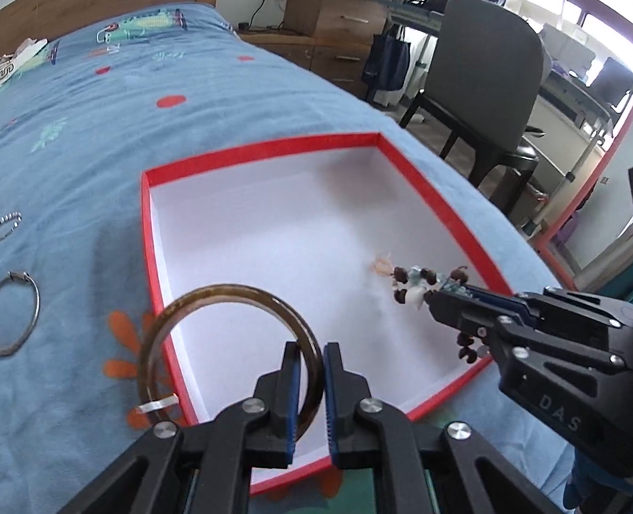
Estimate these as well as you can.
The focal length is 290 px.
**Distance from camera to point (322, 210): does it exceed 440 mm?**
no

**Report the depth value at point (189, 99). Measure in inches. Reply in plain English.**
Point (189, 99) is at a depth of 13.0 in.

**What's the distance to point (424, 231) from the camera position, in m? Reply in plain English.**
Relative to the camera, point (424, 231) sits at a depth of 0.222 m.

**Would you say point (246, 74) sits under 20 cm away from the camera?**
no

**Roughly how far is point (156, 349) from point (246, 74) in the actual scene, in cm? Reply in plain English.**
From point (156, 349) to point (246, 74) it is 49.8 cm.

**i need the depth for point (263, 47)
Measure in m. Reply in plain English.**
The estimated depth of point (263, 47) from the camera is 1.148 m.

